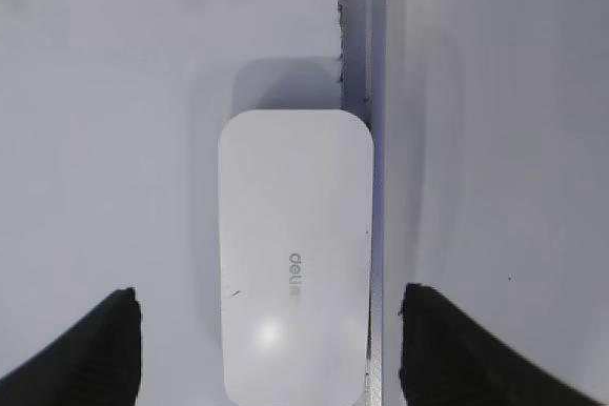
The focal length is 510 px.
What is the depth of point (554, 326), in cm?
25.4
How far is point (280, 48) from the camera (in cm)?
22.0
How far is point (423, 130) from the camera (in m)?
0.231
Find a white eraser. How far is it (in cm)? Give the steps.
Location: (295, 167)
Opposite edges: (221, 260), (369, 260)
Span in pixels = 369 - 221 = 148 px
Physical span ~ 6.1 cm
Depth = focal length * physical span / span in pixels = 510 * 6.1 / 148 = 21.0 cm
